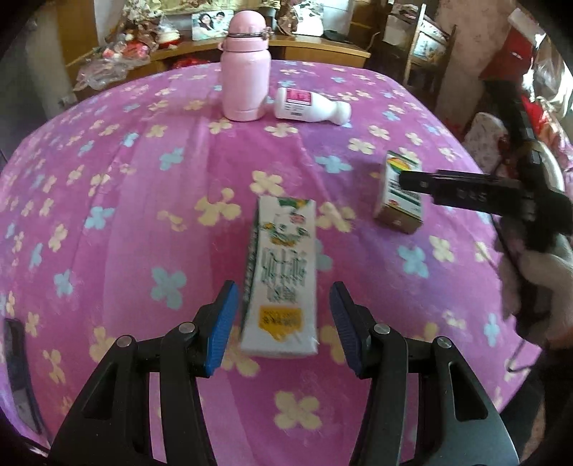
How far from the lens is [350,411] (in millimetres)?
127

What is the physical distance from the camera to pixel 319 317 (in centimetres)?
16.7

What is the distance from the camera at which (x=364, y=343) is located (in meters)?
0.070

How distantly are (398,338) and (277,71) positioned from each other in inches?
22.27

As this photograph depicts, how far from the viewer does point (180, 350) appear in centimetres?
6.3

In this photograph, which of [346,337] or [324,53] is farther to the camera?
[324,53]

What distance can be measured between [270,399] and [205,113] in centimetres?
38.2

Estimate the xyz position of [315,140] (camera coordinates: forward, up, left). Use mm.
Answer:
(281, 128, -43)

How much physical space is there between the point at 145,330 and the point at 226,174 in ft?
0.591

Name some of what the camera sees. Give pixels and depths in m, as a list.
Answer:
- carton [281,276]: 0.144 m

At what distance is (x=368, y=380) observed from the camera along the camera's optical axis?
0.140 m

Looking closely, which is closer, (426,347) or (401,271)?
(426,347)

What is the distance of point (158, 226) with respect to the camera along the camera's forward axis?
0.194 meters

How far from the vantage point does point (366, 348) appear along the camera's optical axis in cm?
6.8

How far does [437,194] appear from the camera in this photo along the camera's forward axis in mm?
133

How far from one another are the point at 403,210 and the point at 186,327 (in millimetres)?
209

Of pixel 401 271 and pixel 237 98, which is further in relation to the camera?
pixel 237 98

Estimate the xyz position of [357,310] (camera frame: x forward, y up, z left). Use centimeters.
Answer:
(8.9, -3.3, -3.3)
